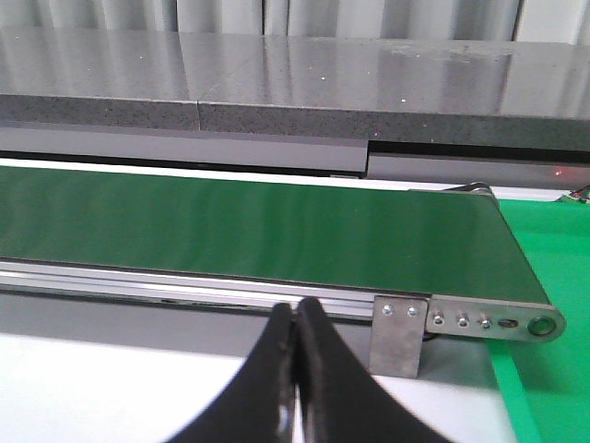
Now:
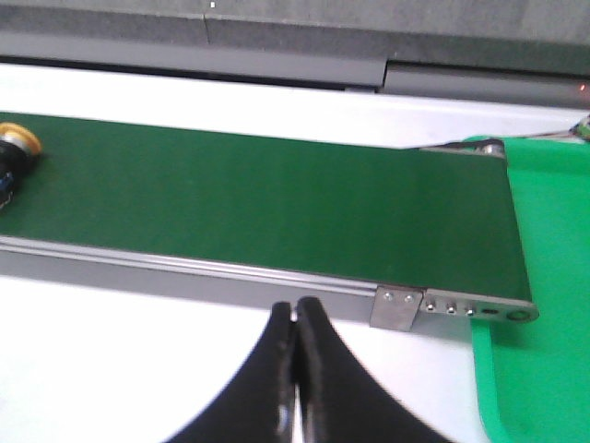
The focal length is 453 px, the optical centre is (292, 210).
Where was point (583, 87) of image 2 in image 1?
[558, 166]
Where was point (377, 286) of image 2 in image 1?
[374, 297]
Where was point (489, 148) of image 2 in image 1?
[477, 189]
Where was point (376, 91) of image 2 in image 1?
[360, 178]
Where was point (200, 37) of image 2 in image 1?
[193, 122]
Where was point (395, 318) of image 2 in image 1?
[398, 353]
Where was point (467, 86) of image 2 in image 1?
[448, 168]
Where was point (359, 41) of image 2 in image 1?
[342, 122]
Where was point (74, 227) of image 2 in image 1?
[31, 245]
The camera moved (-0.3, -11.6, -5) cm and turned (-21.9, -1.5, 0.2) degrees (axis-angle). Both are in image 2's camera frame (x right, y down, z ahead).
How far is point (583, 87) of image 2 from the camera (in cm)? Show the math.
Same point in image 1: (558, 166)
Lens distortion: small
With the camera's turn undone = (558, 166) rotated by (21.9, 1.5, -0.2) degrees = (608, -29)
Disparity in y = -29 - 87 = -116 px
Pixels from centre = -29 - 210 = -239 px
Depth = (focal length * move down - pixels from centre * move ahead) / disparity = (453 * (-11.6) - (-239) * (-5)) / (-116) = (-5254.8 - 1195) / (-116) = -6449.8 / (-116) = 55.6 cm
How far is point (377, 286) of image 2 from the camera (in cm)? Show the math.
Same point in image 1: (374, 297)
Lens distortion: small
With the camera's turn undone = (374, 297) rotated by (21.9, 1.5, -0.2) degrees = (387, 121)
Disparity in y = 121 - 286 = -165 px
Pixels from centre = 121 - 210 = -89 px
Depth = (focal length * move down - pixels from centre * move ahead) / disparity = (453 * (-11.6) - (-89) * (-5)) / (-165) = (-5254.8 - 445) / (-165) = -5699.8 / (-165) = 34.5 cm
